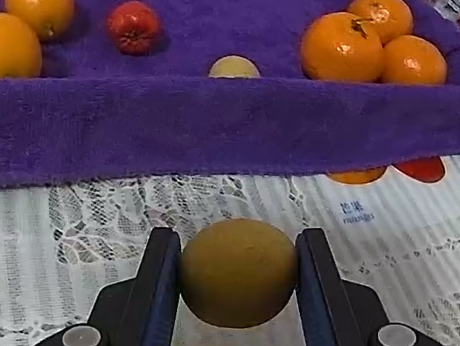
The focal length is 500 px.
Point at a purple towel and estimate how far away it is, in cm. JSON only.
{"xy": [114, 121], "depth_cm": 16.3}
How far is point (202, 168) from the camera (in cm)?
19.1
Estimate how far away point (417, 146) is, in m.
0.240
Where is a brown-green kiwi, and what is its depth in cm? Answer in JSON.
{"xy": [239, 274], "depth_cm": 10.4}
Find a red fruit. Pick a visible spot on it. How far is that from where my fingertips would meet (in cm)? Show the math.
Where the fingertips would meet: at (235, 245), depth ~ 13.1 cm
Red fruit: at (133, 27), depth ~ 21.9 cm
Forward = object depth - fingertip depth = 21.9 - 13.1 = 8.8 cm
Right of the fingertips ~ -4.6 cm
Down from the fingertips ~ -7.4 cm
Straight-line distance = sqrt(forward**2 + right**2 + down**2) = sqrt(8.8**2 + (-4.6)**2 + (-7.4)**2) = 12.4 cm
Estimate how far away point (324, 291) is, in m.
0.091
